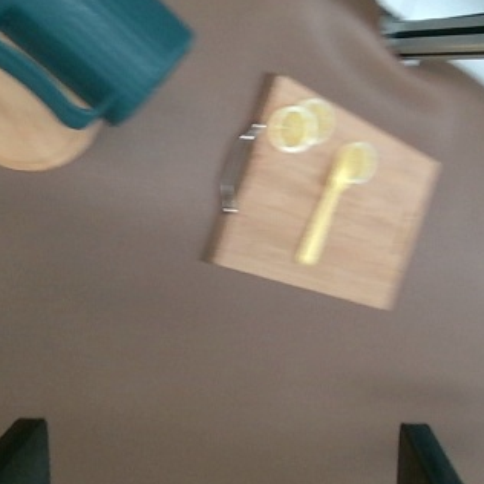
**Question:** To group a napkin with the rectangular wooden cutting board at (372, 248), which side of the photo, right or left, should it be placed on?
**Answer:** Right.

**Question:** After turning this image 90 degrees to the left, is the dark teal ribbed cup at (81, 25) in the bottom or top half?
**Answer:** Bottom.

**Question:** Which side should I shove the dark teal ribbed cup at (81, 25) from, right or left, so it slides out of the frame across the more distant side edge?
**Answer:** Left.

